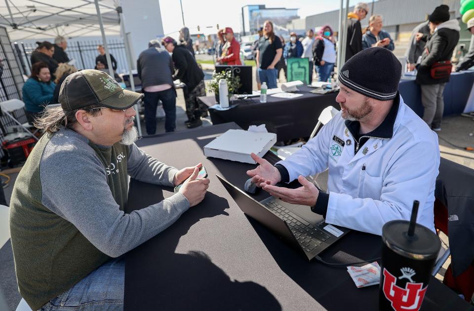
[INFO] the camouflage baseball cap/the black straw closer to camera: the black straw
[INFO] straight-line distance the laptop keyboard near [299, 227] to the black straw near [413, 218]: 17.5 in
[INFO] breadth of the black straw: 0.3 in
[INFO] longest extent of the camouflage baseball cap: 10.1 in
